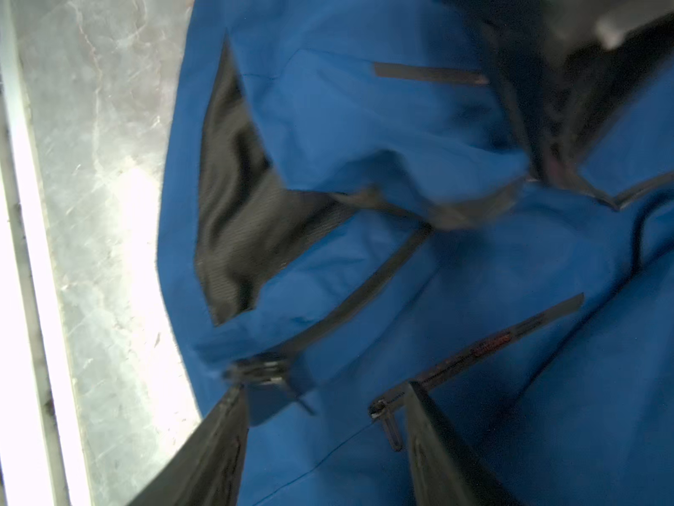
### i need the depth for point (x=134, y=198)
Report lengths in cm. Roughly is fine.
17 cm

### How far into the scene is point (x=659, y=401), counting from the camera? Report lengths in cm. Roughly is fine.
15 cm

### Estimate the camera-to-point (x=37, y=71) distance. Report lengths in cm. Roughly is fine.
16 cm

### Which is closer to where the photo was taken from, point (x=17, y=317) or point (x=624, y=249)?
point (x=17, y=317)

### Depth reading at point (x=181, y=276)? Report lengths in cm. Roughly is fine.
17 cm

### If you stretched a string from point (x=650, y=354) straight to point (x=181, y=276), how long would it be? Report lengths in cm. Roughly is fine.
26 cm

